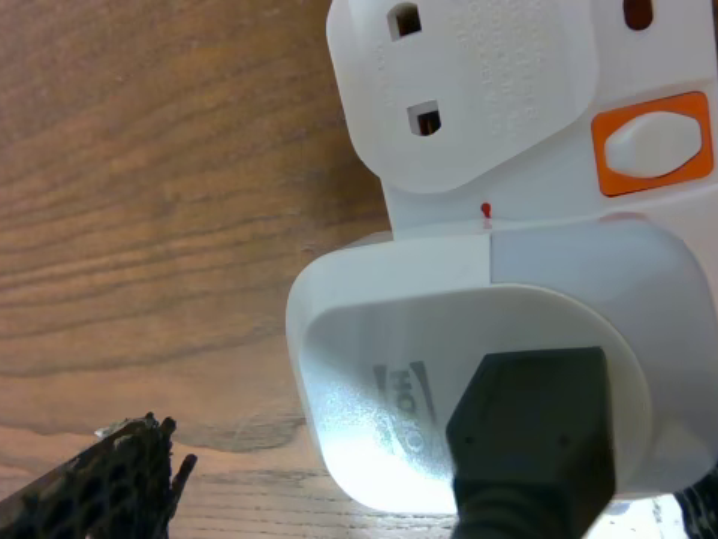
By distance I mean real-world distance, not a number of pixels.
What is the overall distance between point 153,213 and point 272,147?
5.0cm

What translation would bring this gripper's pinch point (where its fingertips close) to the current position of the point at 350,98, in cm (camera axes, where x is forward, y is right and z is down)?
(0.1, -0.8, -6.8)

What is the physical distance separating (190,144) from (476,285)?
0.371ft

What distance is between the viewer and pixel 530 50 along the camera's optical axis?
83mm

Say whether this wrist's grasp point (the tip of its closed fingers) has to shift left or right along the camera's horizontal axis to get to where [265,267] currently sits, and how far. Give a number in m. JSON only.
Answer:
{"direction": "left", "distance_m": 0.035}

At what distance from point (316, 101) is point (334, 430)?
88mm

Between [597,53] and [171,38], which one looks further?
[171,38]

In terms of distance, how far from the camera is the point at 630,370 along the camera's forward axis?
0.203 feet

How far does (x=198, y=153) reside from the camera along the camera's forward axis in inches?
5.89

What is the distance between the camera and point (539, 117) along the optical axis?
86 mm

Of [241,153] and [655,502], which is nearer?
[655,502]

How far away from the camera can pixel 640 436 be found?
63 millimetres

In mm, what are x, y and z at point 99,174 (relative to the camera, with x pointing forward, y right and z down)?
(165, -85, -31)

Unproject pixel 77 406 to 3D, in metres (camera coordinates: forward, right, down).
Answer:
(0.199, -0.111, 0.054)

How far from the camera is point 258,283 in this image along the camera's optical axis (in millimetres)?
154

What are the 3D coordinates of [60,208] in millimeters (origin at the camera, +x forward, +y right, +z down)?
(176, -104, -21)

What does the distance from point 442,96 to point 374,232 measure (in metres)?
0.051

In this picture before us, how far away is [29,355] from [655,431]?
0.221 meters

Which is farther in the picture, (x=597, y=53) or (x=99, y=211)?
(x=99, y=211)

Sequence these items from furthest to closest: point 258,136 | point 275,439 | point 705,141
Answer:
point 275,439, point 258,136, point 705,141

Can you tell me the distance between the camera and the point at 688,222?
8.7 cm

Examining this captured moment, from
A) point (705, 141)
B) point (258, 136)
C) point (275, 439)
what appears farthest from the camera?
point (275, 439)

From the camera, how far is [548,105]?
8.5 centimetres

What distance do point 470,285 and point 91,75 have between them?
0.147 metres

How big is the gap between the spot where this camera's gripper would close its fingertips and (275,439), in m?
0.083

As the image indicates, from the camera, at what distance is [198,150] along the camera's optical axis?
14.9cm

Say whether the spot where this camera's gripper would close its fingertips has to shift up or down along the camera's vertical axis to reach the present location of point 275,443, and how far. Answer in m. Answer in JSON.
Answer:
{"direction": "down", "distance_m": 0.025}
